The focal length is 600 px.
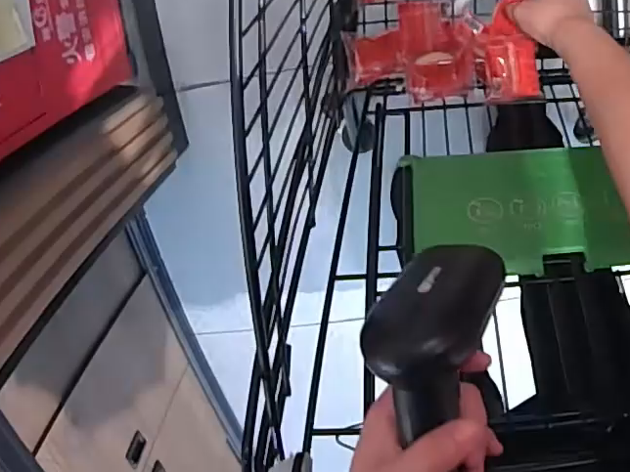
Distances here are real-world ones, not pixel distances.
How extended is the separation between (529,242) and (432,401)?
0.781 feet

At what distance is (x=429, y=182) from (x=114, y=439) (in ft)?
2.798

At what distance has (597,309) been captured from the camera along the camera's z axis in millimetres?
453

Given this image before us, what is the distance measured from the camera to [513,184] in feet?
1.789

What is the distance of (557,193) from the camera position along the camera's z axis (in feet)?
1.729

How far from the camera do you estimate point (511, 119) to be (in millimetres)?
1027

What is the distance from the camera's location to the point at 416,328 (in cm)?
30.5

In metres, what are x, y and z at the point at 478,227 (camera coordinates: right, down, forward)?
(0.145, -0.007, 0.523)

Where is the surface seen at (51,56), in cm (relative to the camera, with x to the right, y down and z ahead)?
(-41.5, -25.1, 82.5)

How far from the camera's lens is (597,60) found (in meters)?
0.436

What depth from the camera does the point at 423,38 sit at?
64.6 cm

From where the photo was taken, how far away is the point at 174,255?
4.450 ft

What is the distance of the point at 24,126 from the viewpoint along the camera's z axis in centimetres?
76.5

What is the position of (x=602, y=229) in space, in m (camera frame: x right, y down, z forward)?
(0.251, -0.002, 0.488)
